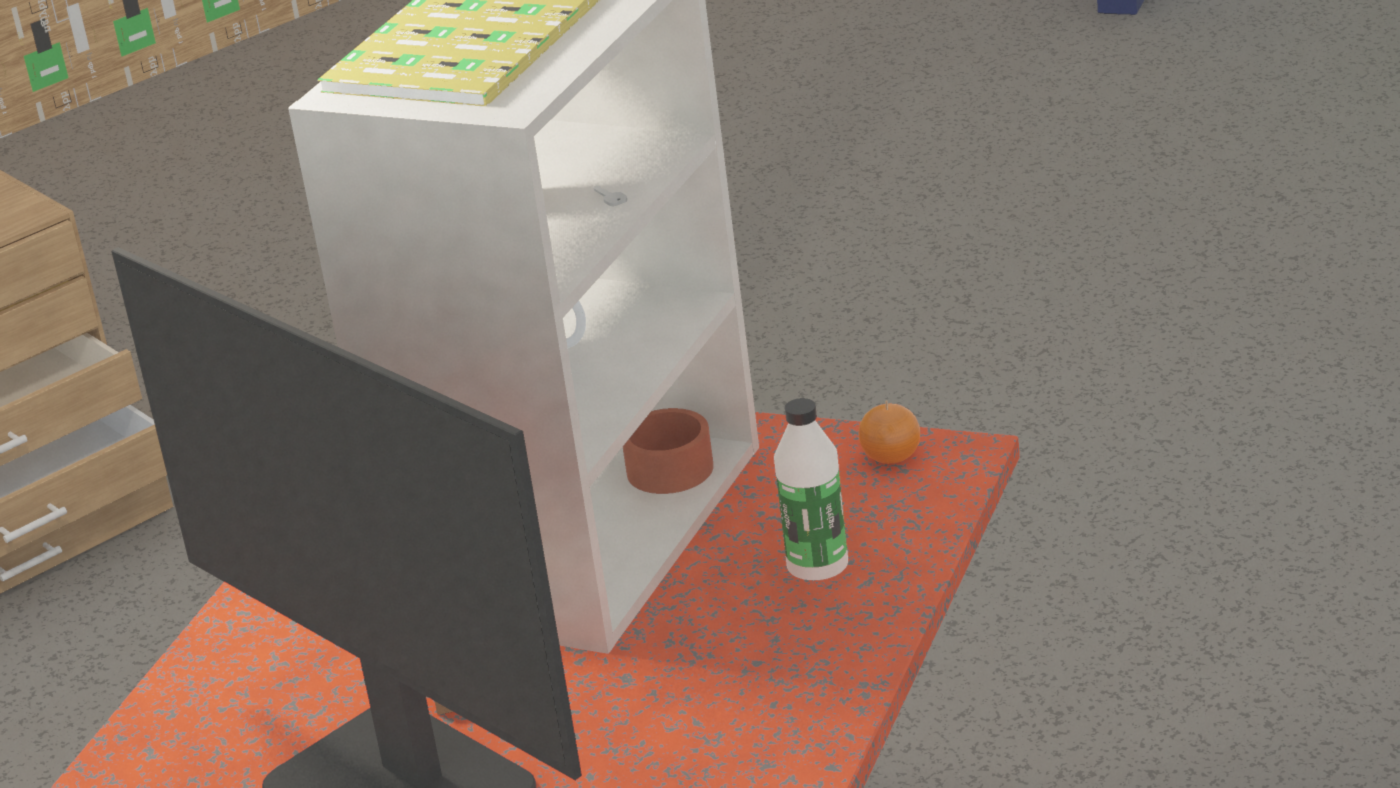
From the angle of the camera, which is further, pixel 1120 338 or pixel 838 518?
pixel 1120 338

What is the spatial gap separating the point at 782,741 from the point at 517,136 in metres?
0.599

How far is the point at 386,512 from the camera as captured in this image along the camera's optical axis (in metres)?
2.304

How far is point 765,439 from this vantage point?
2.974 m

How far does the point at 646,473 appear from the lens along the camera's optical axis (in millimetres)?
2870

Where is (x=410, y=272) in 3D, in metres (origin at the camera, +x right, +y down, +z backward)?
(-0.263, -0.110, -2.523)

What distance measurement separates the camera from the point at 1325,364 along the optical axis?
14.599 feet

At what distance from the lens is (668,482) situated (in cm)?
286.9

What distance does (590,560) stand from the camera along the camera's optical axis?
103.02 inches

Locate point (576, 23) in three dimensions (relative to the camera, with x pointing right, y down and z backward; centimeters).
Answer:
(-11.4, -34.3, -257.5)

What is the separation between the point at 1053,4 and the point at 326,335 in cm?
179.9

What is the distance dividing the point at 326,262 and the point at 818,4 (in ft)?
11.505

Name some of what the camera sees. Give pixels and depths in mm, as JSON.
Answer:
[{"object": "bottle", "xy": [810, 496], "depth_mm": 2687}]

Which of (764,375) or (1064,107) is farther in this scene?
(1064,107)

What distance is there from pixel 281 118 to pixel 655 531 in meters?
3.121

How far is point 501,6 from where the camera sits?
102.27 inches

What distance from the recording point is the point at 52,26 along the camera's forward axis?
19.080 feet

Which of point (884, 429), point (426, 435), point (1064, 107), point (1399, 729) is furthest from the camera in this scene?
point (1064, 107)
